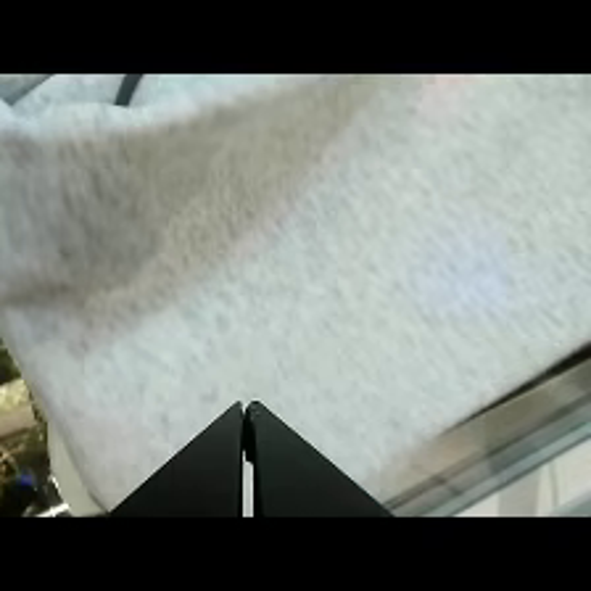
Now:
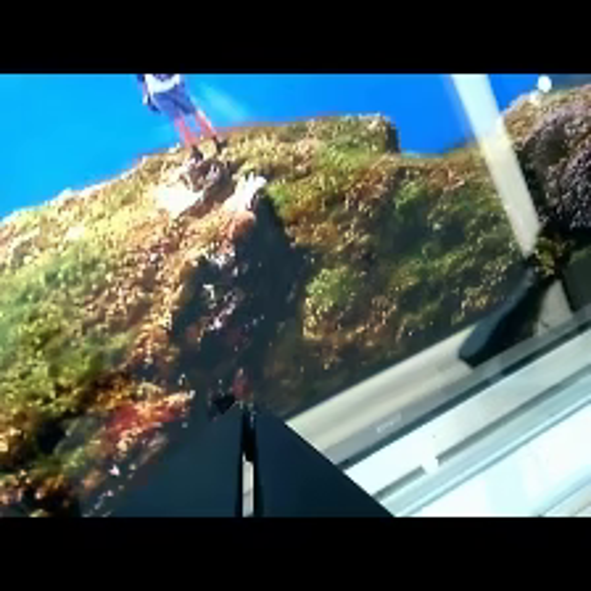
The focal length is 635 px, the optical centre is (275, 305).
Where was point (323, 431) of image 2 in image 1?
[368, 447]
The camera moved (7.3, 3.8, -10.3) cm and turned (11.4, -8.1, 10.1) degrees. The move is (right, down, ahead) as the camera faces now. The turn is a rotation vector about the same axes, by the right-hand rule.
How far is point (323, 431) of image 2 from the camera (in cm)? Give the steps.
In image 1: (368, 447)
Lens distortion: small
Corrected for the turn = (368, 447) rotated by (-11.4, 8.1, -10.1) degrees = (510, 566)
Disparity in x = 510 − 323 = 187 px
Pixels from centre = 510 − 275 = 235 px
Depth = (focal length × move right − pixels from centre × move ahead) ÷ disparity = (635 × 7.3 − 235 × (-10.3)) ÷ 187 = (4635.5 − (-2420.5)) ÷ 187 = 7056 ÷ 187 = 37.7 cm
